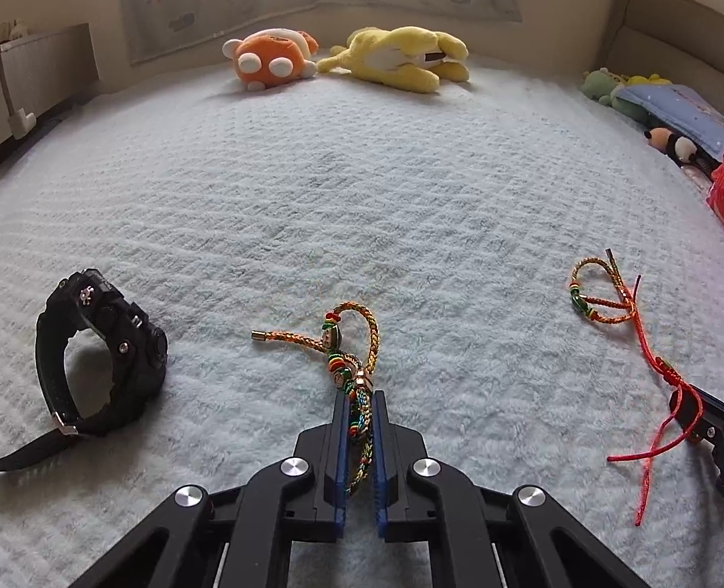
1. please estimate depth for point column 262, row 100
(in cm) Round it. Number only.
38
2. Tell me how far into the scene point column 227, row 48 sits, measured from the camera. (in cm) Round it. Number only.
41
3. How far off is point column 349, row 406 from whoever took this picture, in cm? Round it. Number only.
11
